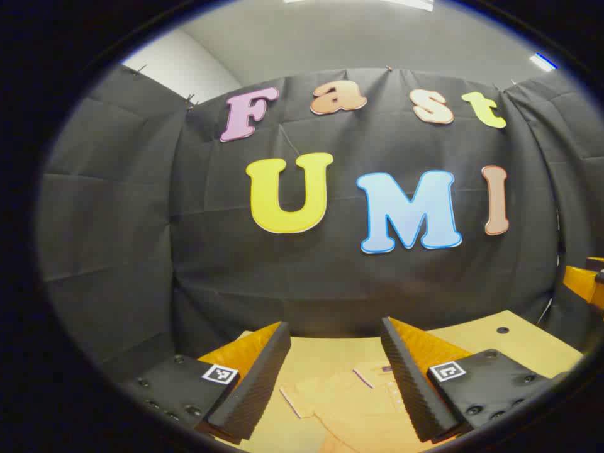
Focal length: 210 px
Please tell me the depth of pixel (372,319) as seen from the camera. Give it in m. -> 0.692 m
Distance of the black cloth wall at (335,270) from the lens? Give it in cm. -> 73.2 cm
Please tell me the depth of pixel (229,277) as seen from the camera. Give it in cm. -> 81.1 cm
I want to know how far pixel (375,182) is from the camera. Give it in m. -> 0.714 m
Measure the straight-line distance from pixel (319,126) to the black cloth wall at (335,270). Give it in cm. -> 69.7 cm
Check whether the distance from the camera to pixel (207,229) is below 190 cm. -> Yes
